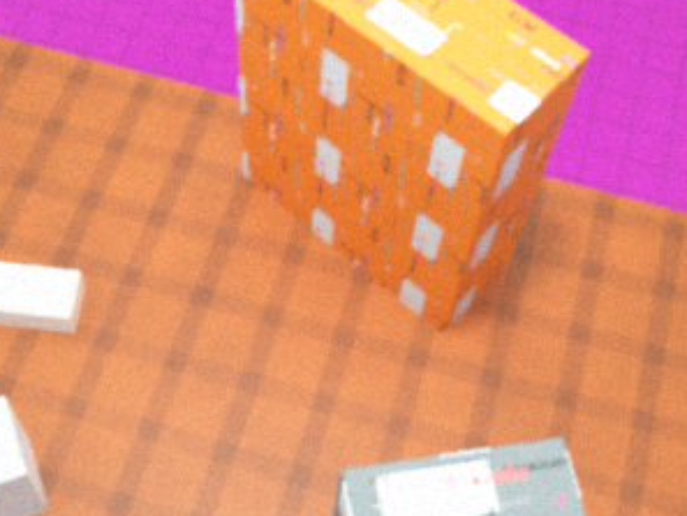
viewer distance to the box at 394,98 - 20.6 in.
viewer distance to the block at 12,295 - 24.6 in.
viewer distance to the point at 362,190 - 23.8 in.
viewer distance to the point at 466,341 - 25.8 in.
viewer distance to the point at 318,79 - 22.0 in.
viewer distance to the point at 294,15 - 21.0 in.
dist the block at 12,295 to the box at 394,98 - 10.2 in.
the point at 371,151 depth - 22.4 in.
